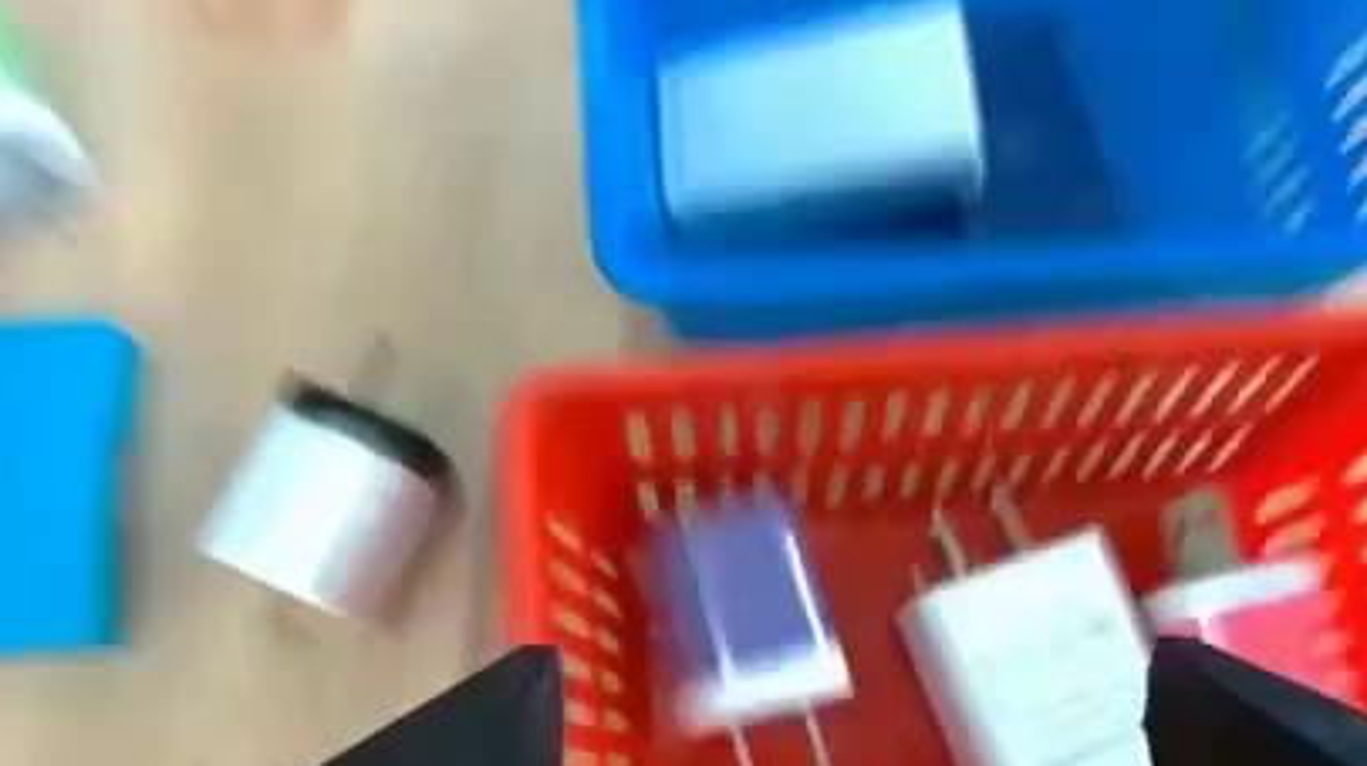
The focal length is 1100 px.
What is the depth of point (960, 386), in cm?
17.9
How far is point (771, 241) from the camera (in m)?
0.22
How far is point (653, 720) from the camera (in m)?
0.21
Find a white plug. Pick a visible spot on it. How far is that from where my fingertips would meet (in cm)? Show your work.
Where the fingertips would meet: at (880, 700), depth ≈ 10.9 cm
White plug: at (1024, 636), depth ≈ 19.2 cm
Forward = object depth - fingertip depth = 19.2 - 10.9 = 8.3 cm
Right of the fingertips ≈ 3.3 cm
Down from the fingertips ≈ 0.3 cm
Total distance = √(forward² + right² + down²) = √(8.3² + 3.3² + 0.3²) = 8.9 cm
